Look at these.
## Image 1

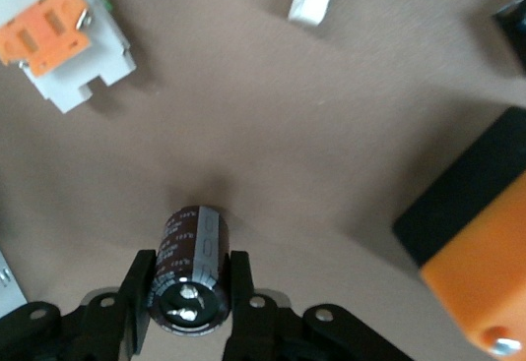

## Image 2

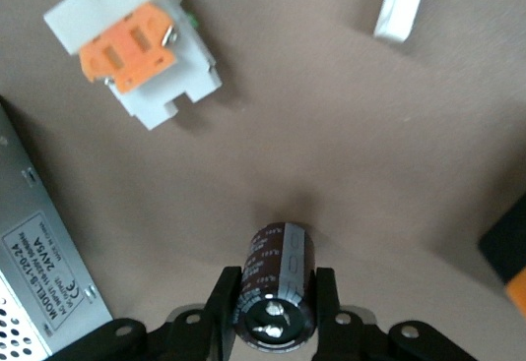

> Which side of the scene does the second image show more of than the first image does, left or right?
left
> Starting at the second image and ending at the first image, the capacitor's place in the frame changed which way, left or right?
left
